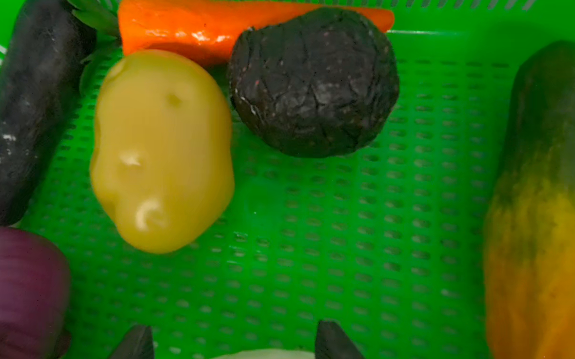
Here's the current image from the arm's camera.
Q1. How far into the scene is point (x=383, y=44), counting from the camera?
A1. That's 12.6 centimetres.

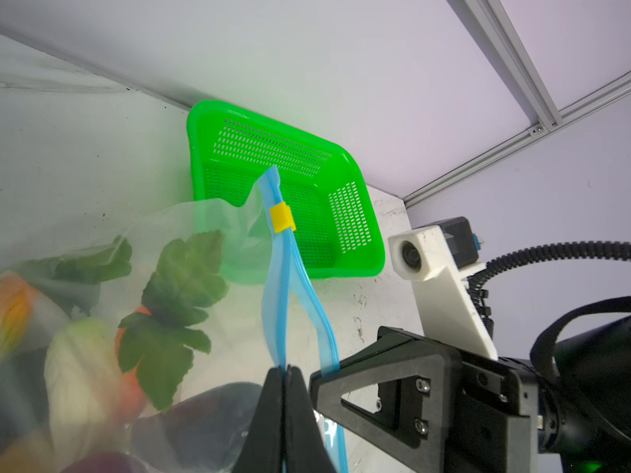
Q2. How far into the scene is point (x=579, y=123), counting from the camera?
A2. That's 69.8 centimetres.

